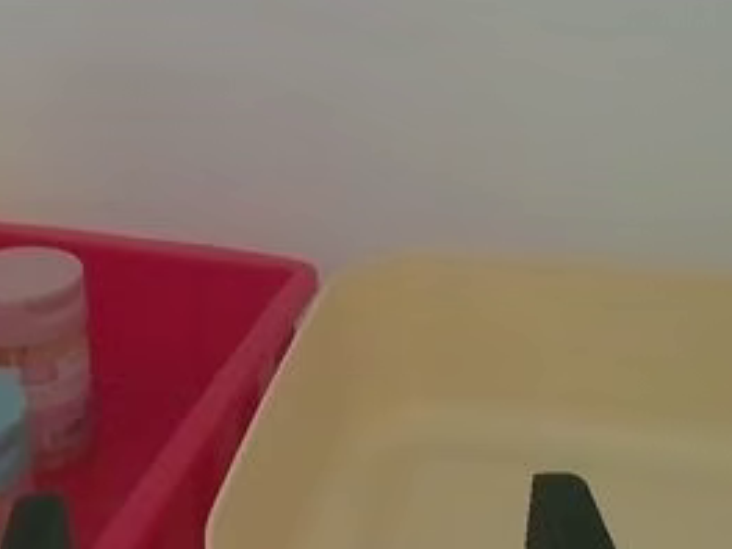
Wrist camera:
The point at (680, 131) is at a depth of 46 cm.
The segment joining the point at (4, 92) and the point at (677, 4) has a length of 31 cm.
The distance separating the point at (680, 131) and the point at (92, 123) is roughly 27 cm.
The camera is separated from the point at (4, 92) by 52 cm.
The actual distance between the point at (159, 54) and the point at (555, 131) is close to 18 cm.
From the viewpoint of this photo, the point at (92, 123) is 52 cm away.
